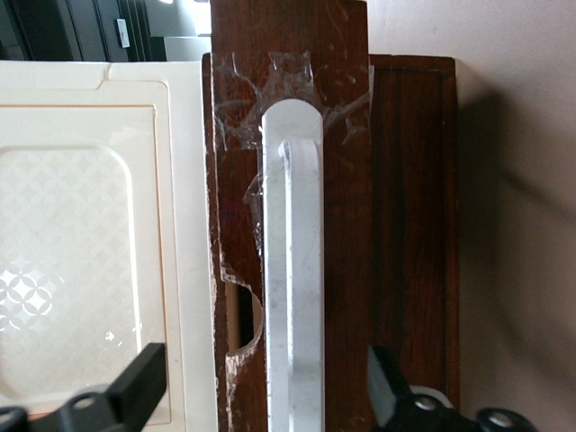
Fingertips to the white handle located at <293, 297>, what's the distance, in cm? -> 3.0 cm.
